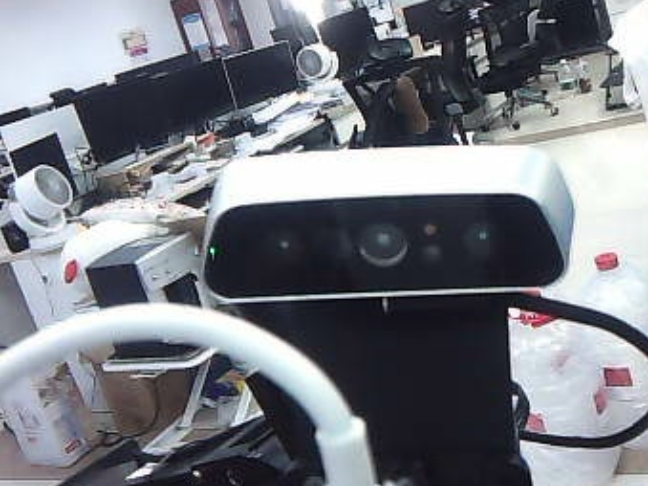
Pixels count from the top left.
Query: Out of pixel [324, 73] and pixel [161, 230], which is closer in? Tell me briefly.
Result: That would be pixel [161, 230].
Query: Please report the distance between the lens and pixel [530, 25]. Tell me briefly.
Result: Roughly 17.2ft from the viewpoint.
Query: What's the depth of pixel [396, 307] in this frame? Tell me briefly.
Result: The camera is 0.6ft from pixel [396, 307].
Query: How far into the scene is pixel [551, 131], counting from the camera? Tell me briefly.
Result: Estimated at 15.0ft.
Query: For pixel [442, 224] and pixel [450, 377], which is farther from the camera? Tell me briefly.
Result: That's pixel [450, 377].
Query: what is distance between pixel [450, 377] and pixel [551, 131]
Tell me briefly.
Result: I get 15.0ft.
Query: Pixel [442, 224] is how far from pixel [530, 25]? Tell me briefly.
Result: Approximately 17.7ft.
